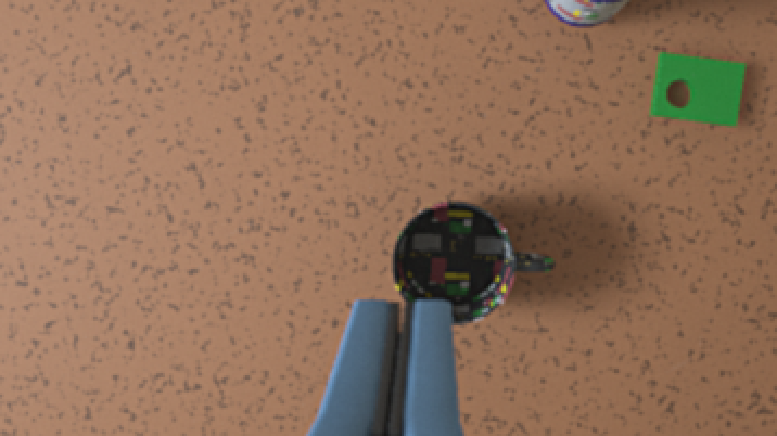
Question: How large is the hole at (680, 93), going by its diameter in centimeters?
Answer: 2.3

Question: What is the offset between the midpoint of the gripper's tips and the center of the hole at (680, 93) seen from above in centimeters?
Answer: 20.3

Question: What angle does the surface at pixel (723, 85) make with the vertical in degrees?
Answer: 90

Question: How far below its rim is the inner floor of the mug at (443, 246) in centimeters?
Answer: 7.0

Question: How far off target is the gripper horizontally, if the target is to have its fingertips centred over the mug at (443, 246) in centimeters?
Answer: 4.6

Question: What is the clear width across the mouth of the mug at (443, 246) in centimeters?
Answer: 8.9

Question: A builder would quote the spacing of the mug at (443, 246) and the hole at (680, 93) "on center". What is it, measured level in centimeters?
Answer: 22.4

